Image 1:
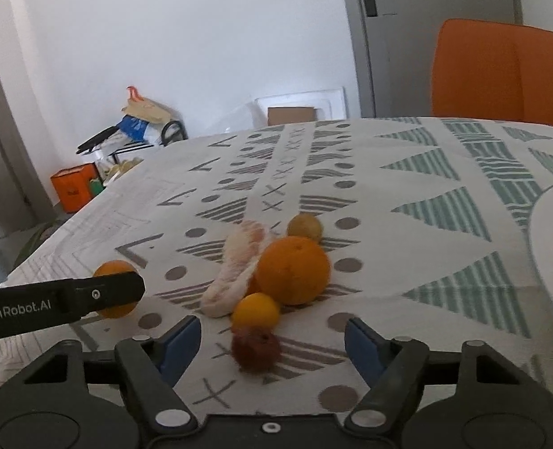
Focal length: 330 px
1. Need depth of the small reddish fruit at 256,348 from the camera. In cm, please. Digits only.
15.5
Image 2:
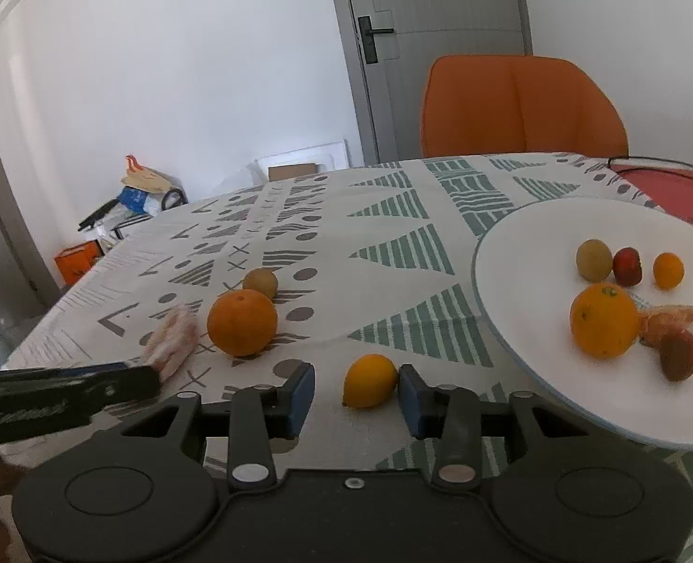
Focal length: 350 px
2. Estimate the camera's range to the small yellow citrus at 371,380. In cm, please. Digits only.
15.0
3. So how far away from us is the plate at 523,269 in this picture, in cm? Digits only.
18.9
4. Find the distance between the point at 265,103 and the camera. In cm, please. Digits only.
151.8
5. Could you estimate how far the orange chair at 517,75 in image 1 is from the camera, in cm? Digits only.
54.4
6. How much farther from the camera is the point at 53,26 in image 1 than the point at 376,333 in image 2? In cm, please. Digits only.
140.2
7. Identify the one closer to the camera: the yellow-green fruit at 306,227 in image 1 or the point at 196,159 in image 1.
yellow-green fruit at 306,227 in image 1
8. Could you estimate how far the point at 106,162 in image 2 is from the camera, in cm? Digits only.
168.5
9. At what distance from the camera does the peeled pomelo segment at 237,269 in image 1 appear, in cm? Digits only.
21.3
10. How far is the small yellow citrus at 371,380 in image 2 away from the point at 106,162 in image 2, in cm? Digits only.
226.1
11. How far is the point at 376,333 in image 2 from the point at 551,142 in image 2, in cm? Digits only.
68.7
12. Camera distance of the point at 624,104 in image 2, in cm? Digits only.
73.9
